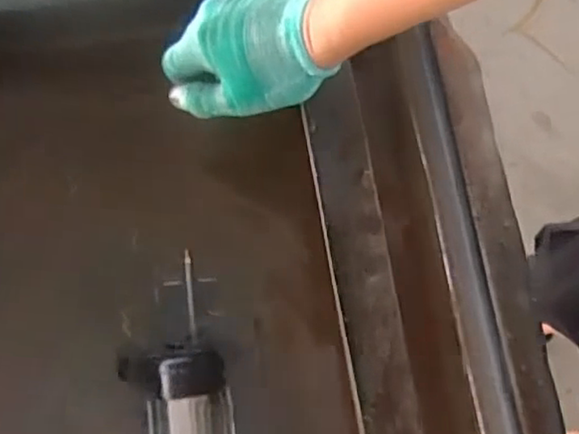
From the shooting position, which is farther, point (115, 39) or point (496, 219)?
point (115, 39)

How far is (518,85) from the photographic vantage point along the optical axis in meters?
1.361

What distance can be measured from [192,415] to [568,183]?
3.283ft

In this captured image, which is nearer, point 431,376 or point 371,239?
point 371,239

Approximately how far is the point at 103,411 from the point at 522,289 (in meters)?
0.416

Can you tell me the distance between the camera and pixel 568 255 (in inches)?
27.01

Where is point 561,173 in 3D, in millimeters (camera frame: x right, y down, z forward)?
(559, -89, 1311)

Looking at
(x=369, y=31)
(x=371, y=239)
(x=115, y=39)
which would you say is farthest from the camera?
(x=115, y=39)

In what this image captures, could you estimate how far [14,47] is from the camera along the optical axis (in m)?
0.620

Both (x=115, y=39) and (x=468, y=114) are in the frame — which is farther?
(x=115, y=39)

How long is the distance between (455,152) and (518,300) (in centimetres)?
12.5

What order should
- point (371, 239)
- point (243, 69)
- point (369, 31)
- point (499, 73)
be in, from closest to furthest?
point (369, 31) < point (243, 69) < point (371, 239) < point (499, 73)

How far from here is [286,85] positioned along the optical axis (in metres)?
0.451

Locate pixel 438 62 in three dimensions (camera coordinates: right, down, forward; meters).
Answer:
(0.123, -0.127, 0.520)

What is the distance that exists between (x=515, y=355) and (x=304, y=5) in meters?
0.298

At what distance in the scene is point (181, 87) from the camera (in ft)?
1.577

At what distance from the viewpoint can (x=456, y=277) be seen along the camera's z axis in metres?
0.570

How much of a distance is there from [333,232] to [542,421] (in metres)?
0.204

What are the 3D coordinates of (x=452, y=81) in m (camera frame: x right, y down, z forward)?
(0.135, -0.113, 0.524)

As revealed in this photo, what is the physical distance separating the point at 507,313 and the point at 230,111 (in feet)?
0.840

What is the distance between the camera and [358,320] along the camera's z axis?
0.479 meters

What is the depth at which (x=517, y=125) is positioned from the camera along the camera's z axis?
4.445 feet

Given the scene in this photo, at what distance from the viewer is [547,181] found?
1.311 m
